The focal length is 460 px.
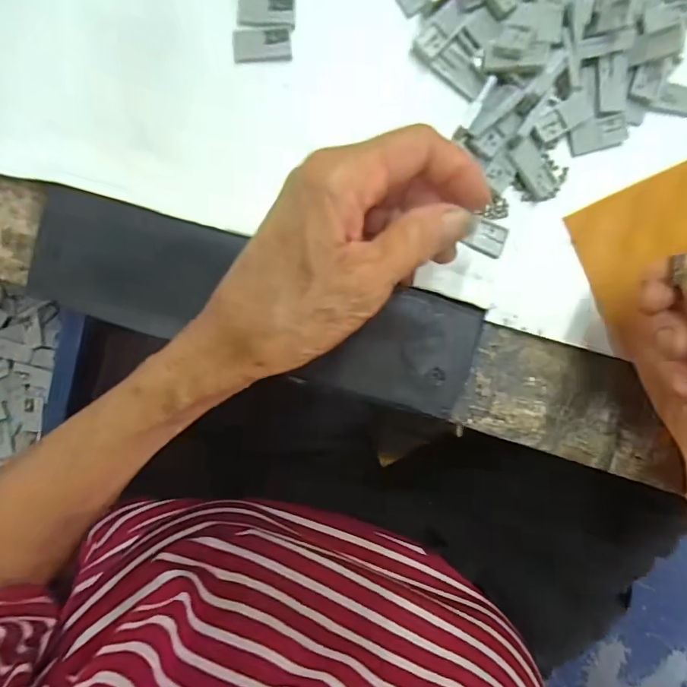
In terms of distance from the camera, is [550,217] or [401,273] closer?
[401,273]

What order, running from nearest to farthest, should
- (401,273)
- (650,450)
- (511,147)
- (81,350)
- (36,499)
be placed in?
(401,273), (36,499), (511,147), (650,450), (81,350)

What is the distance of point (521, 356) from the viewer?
244 millimetres

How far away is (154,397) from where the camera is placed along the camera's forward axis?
16.5cm

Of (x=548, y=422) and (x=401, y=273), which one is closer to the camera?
(x=401, y=273)

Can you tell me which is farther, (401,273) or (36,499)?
(36,499)

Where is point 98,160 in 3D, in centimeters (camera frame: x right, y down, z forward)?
(-11.3, -8.5, 21.3)

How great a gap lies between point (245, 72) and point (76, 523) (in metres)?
0.226

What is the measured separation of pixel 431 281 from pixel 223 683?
196 millimetres

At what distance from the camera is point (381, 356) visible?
0.228 metres

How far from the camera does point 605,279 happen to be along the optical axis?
234 mm

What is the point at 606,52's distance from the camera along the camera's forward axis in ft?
0.732

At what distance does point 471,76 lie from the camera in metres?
0.227

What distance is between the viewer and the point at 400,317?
0.741 feet

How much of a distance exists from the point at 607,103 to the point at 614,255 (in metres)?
0.075

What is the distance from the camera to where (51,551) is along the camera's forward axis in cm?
20.6

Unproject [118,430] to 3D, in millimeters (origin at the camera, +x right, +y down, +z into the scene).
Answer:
(-85, 33, 174)

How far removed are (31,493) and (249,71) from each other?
0.707 ft

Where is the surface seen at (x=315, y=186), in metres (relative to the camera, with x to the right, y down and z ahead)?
(-0.009, -0.050, 0.148)

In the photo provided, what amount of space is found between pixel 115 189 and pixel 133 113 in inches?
1.60

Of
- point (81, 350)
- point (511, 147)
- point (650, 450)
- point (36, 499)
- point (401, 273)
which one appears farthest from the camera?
point (81, 350)

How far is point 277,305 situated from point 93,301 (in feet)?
0.374

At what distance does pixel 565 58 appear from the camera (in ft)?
0.715
